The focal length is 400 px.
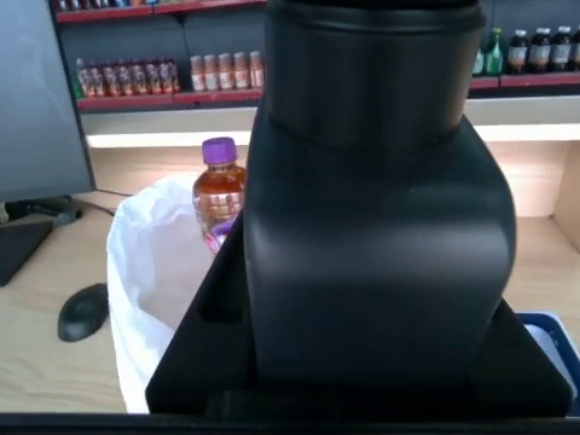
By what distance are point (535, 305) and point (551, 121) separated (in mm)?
217

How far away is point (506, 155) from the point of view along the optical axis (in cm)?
56.8

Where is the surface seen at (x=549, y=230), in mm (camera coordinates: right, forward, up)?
(381, 562, -19)

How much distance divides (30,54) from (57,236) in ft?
1.006

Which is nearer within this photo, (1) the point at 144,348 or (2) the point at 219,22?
(1) the point at 144,348

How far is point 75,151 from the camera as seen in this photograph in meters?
0.579

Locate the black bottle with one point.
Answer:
(375, 242)

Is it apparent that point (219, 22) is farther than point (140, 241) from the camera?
Yes

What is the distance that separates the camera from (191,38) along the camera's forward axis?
2.047m

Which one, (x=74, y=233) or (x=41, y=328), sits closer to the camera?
(x=41, y=328)

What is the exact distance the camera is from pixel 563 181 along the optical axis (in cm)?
56.8

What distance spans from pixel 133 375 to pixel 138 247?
11.7cm

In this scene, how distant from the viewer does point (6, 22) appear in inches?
21.04

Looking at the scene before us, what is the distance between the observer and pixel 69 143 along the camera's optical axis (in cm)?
57.6

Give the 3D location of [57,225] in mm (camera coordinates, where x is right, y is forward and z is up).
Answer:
(-420, 734, -14)

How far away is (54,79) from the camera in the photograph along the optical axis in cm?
55.3

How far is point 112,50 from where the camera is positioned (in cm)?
207.4

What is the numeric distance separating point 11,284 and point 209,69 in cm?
156.5
